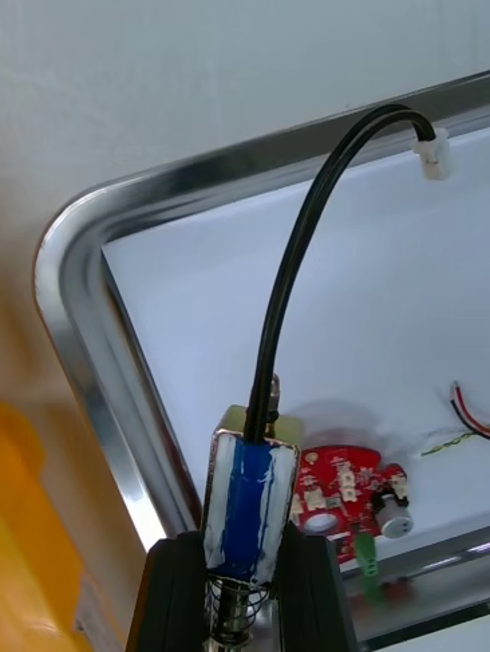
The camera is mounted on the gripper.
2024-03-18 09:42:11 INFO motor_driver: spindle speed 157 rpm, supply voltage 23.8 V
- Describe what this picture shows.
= A gripper with black fingers holds a blue and silver part with a black cable over a shiny tray lined with white, where a red circuit board and some thin wires lie.
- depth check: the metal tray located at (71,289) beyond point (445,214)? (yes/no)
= No.
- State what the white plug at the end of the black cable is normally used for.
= It is used to connect the wires to a matching socket on a circuit board or another device.
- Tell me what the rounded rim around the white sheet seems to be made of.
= It seems to be made of shiny metal, probably stainless steel.
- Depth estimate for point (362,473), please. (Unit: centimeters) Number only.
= 25.4
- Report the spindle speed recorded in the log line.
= 157 rpm
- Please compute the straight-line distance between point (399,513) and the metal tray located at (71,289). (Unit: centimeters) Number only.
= 18.2
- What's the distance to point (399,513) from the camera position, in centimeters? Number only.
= 25.3
